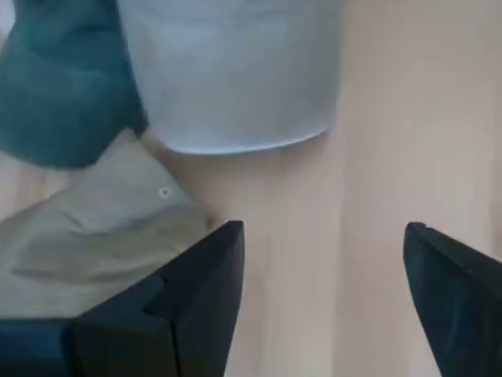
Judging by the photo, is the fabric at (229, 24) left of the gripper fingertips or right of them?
left
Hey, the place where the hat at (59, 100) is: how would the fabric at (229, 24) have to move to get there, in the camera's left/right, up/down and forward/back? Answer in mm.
124 to the left, 34 down, 45 forward
